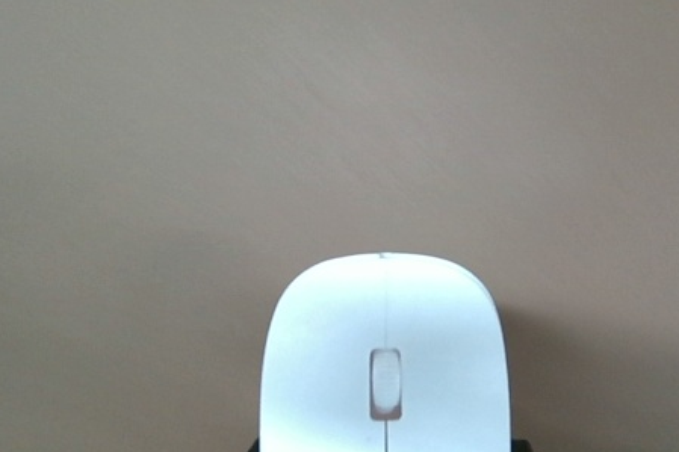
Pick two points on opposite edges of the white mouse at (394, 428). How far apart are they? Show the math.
True size: about 6.0 cm
Edges: (260, 428), (508, 428)
Size in the image = 508 - 260 = 248 px
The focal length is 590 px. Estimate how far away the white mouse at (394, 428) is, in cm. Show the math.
Distance = focal length * true size / size in the image = 590 * 6.0 / 248 = 14.3 cm
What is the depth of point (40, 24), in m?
0.243
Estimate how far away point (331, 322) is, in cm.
14.1
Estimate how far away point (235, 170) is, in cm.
24.3
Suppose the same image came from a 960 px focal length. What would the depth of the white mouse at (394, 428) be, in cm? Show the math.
Distance = focal length * true size / size in the image = 960 * 6.0 / 248 = 23.2 cm
